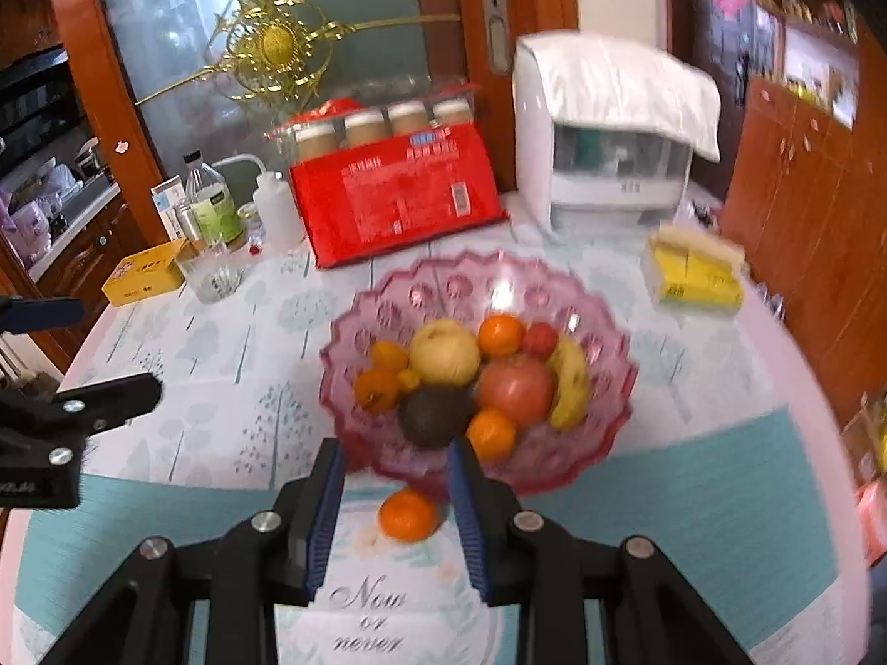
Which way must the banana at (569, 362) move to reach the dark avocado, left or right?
left
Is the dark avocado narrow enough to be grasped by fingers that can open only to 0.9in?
no
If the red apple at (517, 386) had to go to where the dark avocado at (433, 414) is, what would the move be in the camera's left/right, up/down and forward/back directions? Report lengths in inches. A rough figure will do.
3in to the left, 1in down, 1in back
